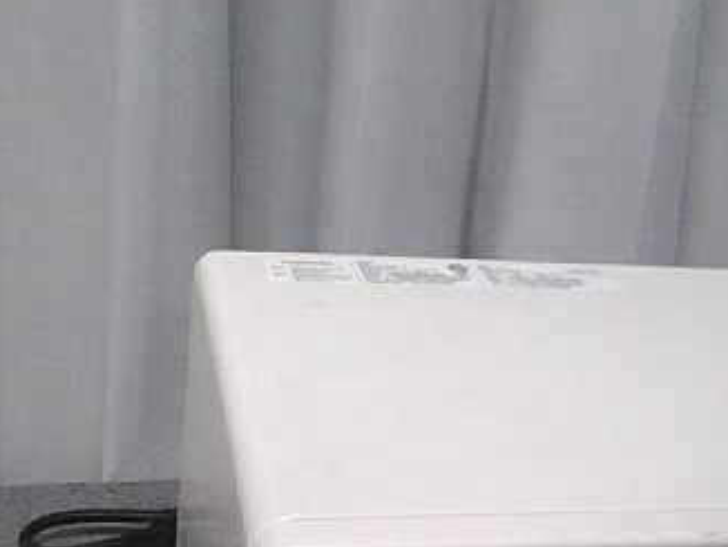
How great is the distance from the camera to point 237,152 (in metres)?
0.617

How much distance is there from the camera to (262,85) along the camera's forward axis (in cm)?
61.1

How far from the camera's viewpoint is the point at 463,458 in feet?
1.028

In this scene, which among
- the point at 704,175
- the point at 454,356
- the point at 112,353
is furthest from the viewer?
the point at 704,175

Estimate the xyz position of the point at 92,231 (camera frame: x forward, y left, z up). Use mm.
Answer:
(595, 145, 22)

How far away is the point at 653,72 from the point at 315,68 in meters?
0.190

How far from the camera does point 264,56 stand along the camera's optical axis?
60.6 centimetres

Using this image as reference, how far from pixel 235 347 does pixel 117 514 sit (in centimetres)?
25.7

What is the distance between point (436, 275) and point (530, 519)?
17.6 cm

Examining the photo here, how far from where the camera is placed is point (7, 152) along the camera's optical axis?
573 mm

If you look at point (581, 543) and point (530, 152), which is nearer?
point (581, 543)

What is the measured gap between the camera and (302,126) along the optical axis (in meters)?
0.625

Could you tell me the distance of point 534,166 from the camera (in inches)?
25.38

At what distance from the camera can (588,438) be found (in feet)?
1.096

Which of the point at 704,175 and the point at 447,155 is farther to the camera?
the point at 704,175

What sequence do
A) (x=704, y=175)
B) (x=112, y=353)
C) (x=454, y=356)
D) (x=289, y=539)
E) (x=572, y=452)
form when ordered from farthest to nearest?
(x=704, y=175), (x=112, y=353), (x=454, y=356), (x=572, y=452), (x=289, y=539)

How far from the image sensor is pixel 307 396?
1.112 feet

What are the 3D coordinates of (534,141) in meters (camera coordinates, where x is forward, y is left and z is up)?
(0.639, -0.099, 0.076)

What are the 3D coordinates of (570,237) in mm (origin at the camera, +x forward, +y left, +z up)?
(663, -125, 21)

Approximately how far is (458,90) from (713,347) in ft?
0.894

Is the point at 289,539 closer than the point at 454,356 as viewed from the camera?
Yes

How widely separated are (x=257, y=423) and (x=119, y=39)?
0.292 meters

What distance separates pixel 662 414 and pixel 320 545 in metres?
0.143
